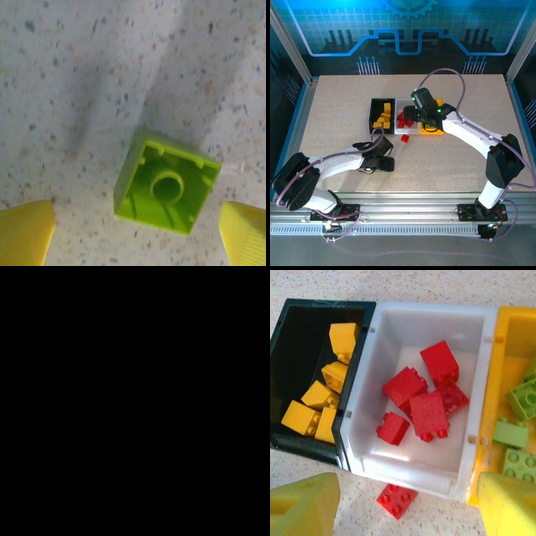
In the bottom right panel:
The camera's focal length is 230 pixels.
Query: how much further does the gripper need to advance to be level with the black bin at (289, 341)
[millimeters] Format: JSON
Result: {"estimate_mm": 208}
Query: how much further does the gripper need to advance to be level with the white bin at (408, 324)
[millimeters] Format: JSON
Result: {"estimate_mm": 184}
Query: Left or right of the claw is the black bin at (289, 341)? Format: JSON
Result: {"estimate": "left"}
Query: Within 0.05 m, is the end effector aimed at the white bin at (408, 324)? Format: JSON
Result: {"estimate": true}
